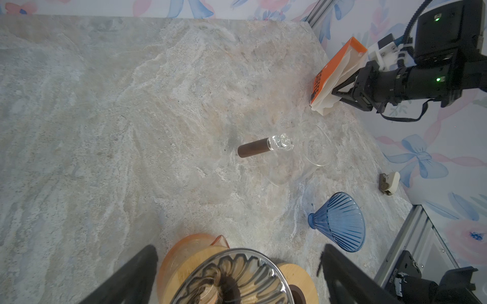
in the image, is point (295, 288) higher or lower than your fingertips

Lower.

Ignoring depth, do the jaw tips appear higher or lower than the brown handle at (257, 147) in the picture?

Lower.

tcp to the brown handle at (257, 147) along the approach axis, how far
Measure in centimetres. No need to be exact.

Approx. 20 cm.

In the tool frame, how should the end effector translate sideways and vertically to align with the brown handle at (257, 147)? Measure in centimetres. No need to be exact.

3 cm to the right, 3 cm down.

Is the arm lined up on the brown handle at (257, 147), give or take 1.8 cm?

No.

